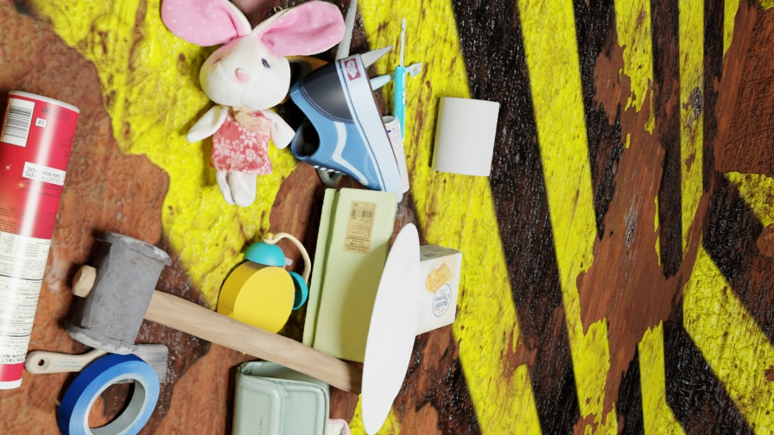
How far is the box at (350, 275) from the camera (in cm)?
87.4
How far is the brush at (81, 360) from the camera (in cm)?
70.6
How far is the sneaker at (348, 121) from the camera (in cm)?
84.9
